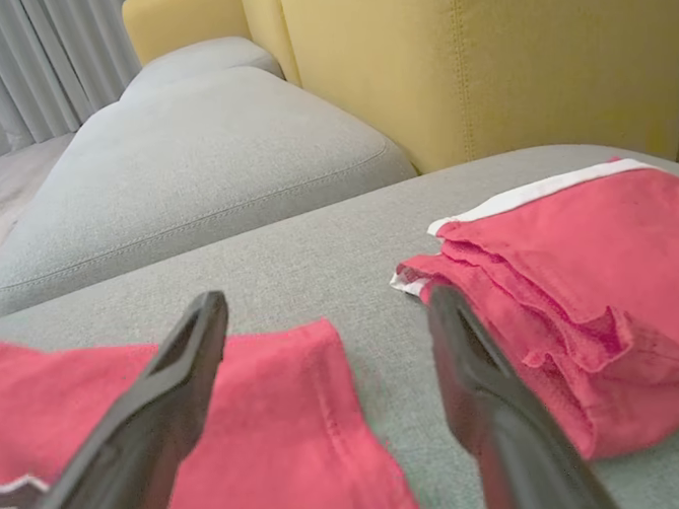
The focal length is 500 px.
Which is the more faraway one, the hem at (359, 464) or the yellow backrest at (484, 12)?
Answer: the yellow backrest
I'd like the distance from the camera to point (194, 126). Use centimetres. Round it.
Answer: 83 cm
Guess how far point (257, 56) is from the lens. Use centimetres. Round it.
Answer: 172 cm
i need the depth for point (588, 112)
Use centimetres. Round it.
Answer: 57 cm
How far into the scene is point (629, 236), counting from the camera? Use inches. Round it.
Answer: 9 in
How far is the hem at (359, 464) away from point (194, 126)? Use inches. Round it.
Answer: 30 in
